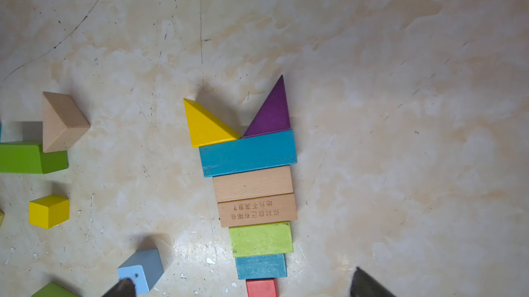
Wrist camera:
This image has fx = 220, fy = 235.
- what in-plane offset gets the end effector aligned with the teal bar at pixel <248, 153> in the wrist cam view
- right by 0.1 in, up by 0.1 in
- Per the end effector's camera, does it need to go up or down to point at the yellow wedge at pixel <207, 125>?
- up
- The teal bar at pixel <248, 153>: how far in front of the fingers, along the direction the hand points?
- 5.0 in
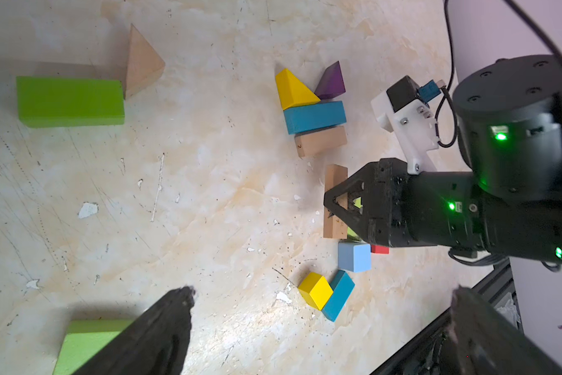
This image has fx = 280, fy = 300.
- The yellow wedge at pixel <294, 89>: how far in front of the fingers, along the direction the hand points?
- 10.2 in
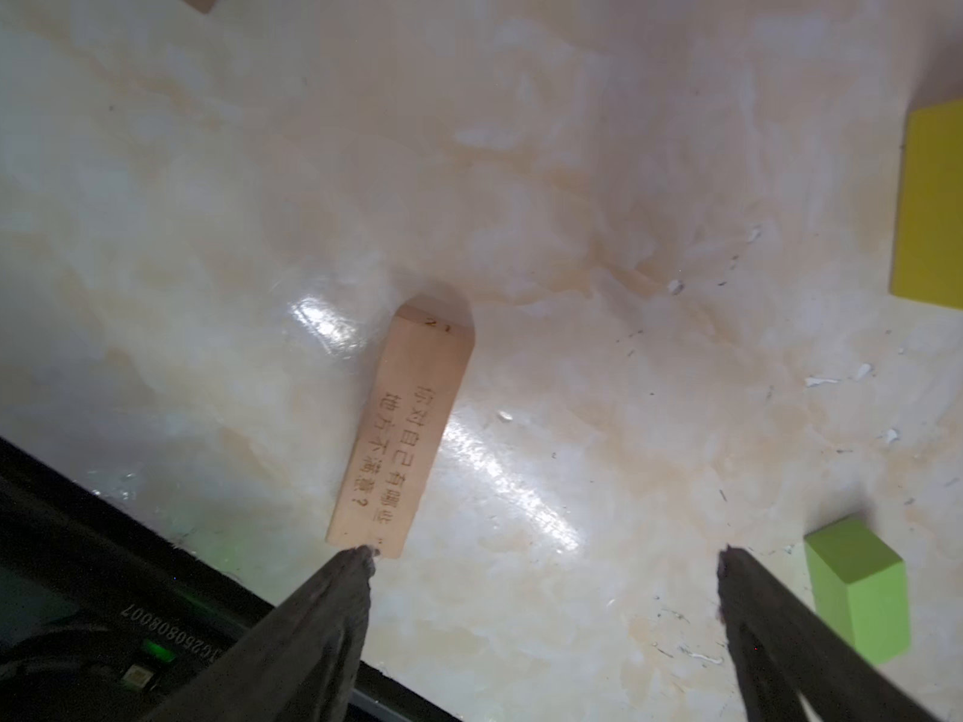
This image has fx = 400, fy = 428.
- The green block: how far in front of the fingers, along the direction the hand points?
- 1.4 in
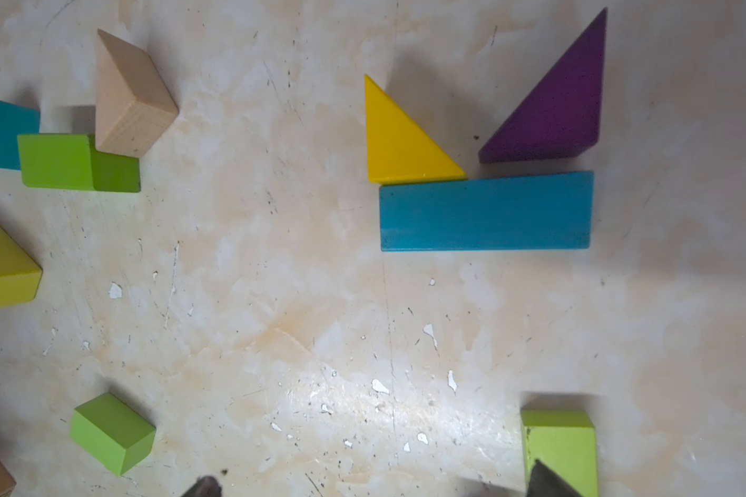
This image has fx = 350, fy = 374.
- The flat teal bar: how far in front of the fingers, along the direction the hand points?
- 3.6 in
